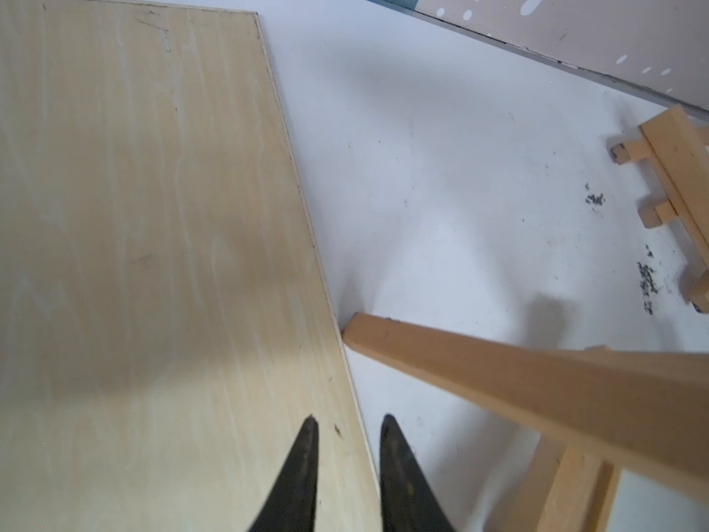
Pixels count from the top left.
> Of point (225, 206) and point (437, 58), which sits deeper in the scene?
Point (437, 58)
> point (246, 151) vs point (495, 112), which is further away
Point (495, 112)
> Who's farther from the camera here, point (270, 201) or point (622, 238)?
Point (622, 238)
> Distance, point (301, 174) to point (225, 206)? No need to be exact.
Roughly 53 mm
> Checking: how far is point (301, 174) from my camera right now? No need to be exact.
Roughly 199 mm
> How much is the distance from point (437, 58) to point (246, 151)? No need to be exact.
Roughly 190 mm
